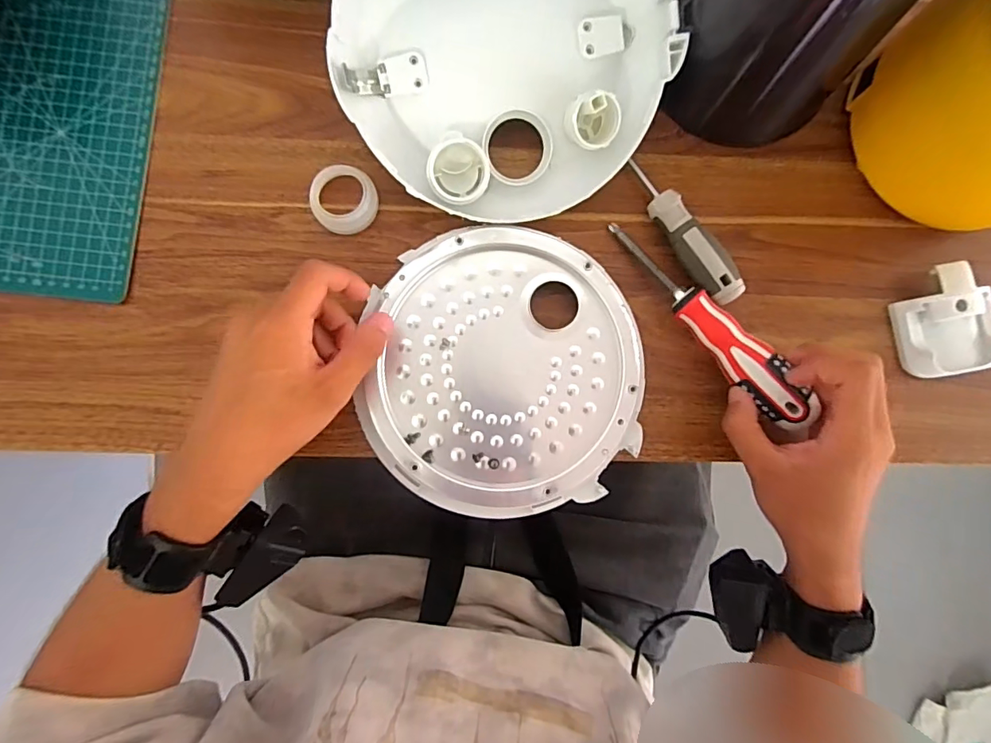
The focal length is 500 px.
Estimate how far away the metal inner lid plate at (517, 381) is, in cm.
33.8
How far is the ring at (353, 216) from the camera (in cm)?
34.5
